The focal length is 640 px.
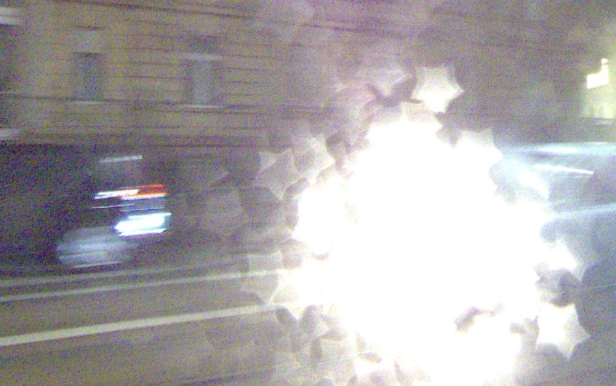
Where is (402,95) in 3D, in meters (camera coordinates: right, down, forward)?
(3.25, -3.22, 21.65)

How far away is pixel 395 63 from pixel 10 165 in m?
16.0

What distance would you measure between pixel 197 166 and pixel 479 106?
1178 cm

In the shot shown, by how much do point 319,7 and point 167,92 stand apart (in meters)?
5.39

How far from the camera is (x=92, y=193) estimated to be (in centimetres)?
778

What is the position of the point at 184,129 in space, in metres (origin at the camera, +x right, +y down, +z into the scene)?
(-3.45, -1.75, 18.64)

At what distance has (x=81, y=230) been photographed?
7.66m

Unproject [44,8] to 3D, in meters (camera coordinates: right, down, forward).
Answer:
(-6.76, -4.62, 17.21)

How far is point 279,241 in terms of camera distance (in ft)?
28.9

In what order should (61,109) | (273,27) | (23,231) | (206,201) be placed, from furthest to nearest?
(273,27)
(61,109)
(206,201)
(23,231)

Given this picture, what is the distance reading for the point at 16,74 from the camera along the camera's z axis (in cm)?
1715

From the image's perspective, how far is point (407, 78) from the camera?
2158cm

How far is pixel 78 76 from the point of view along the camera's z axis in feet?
59.8

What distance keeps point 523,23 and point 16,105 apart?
1722 cm

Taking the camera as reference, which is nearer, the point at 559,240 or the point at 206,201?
the point at 559,240

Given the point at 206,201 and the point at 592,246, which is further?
the point at 206,201

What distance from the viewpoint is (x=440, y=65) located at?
2205cm

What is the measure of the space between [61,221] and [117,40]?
451 inches

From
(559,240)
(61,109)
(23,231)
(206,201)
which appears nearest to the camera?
(559,240)

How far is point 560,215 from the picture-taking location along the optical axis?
4990 millimetres

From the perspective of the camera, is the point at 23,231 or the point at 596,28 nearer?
the point at 23,231

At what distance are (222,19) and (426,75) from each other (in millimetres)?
7328

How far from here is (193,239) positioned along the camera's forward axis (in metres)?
9.04
